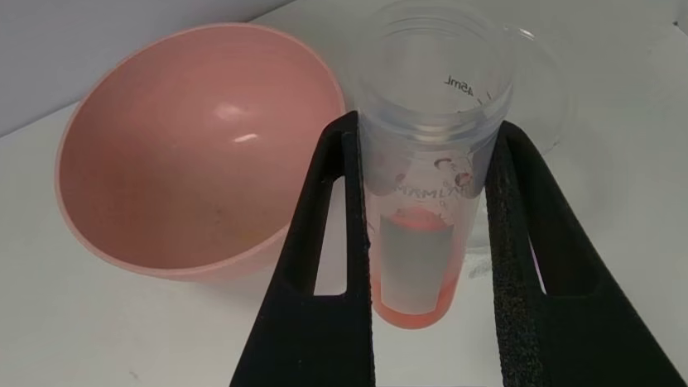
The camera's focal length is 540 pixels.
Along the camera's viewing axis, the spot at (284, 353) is 74 mm out.
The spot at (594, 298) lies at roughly 76 mm from the camera.
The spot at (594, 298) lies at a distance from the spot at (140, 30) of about 368 mm.
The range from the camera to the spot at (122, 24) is 361 mm.
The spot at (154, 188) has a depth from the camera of 329 mm.
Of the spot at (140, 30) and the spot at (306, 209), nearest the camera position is the spot at (306, 209).
